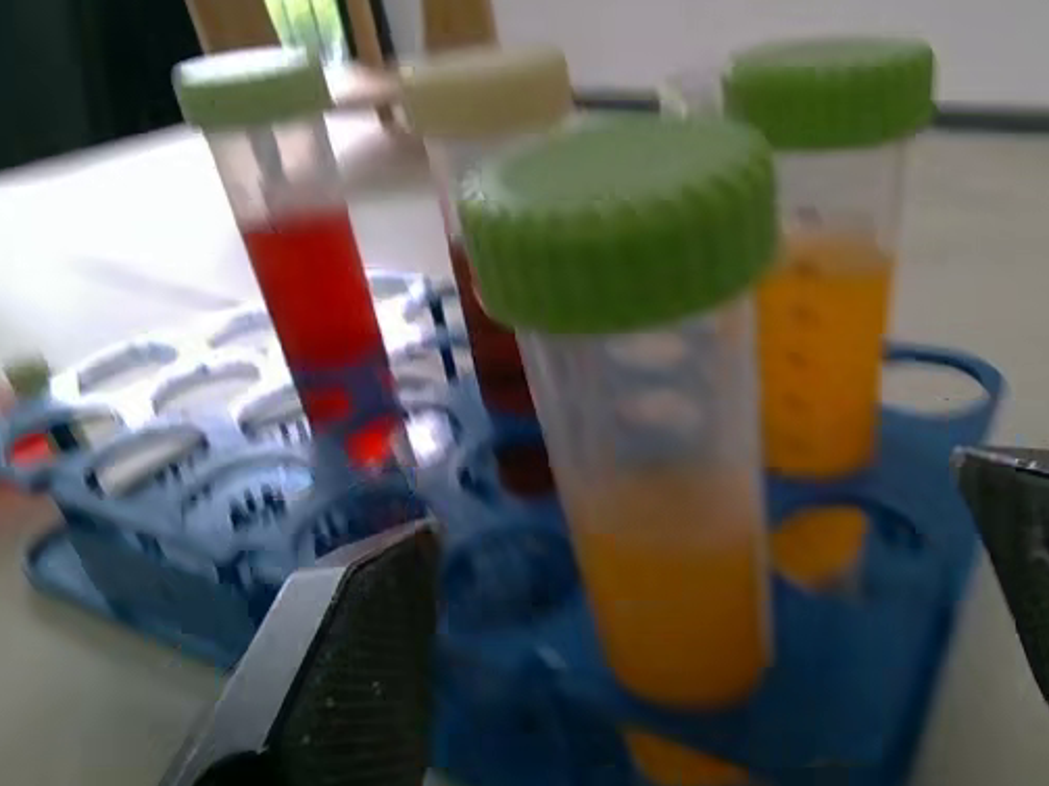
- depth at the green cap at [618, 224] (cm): 8
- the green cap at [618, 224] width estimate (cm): 3
